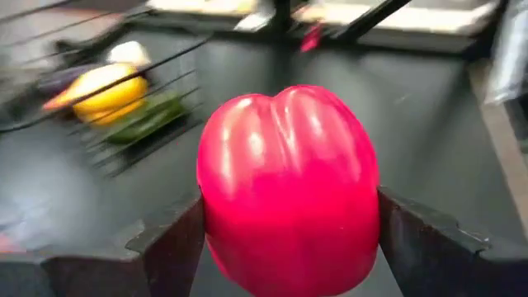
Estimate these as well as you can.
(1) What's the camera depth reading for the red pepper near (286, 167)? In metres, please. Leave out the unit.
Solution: 0.087
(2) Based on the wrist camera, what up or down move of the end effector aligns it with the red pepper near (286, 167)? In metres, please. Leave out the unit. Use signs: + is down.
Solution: -0.020
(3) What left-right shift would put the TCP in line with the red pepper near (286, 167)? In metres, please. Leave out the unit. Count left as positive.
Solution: 0.003
